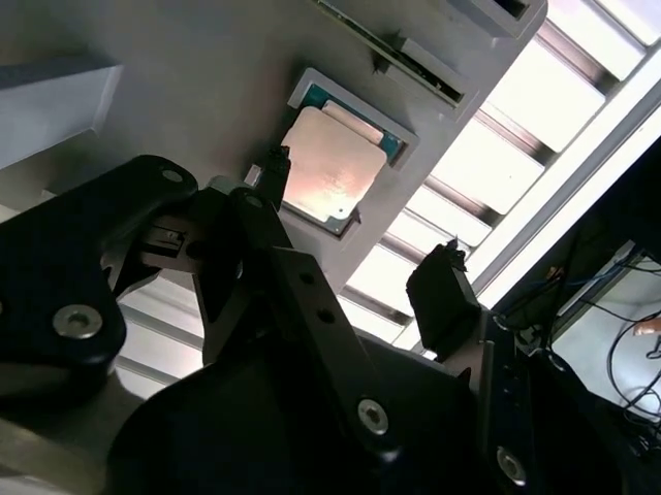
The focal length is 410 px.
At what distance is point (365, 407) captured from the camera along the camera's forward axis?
2.54 inches

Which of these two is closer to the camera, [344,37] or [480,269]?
[344,37]

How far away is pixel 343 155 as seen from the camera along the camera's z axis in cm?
17.8

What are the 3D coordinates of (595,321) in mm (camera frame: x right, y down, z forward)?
(771, 219, 1172)

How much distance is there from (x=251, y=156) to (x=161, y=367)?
0.520 feet

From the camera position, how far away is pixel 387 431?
0.063m

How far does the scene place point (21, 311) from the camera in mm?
58

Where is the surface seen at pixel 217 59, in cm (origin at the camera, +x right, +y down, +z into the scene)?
(-4.7, -7.9, 17.2)

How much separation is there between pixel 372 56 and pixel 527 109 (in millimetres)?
79

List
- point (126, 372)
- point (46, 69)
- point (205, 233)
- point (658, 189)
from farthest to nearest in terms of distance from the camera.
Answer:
point (658, 189) → point (126, 372) → point (46, 69) → point (205, 233)

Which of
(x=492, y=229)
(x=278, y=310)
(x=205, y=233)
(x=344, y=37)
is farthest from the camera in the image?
(x=492, y=229)

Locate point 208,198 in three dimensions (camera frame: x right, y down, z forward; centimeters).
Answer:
(-3.1, -1.2, 10.6)

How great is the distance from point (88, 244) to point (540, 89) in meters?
0.194

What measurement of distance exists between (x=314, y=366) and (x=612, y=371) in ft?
5.108

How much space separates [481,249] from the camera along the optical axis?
228 millimetres

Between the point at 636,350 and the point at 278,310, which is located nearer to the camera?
the point at 278,310

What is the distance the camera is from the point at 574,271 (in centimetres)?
117.9

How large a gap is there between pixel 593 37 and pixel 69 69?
21.3 cm

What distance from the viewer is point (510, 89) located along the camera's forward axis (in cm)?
18.6

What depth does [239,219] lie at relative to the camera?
102 mm

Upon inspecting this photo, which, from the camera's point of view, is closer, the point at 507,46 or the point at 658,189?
the point at 507,46

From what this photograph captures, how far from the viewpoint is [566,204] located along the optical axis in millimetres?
215

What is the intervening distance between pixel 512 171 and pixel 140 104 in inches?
7.06
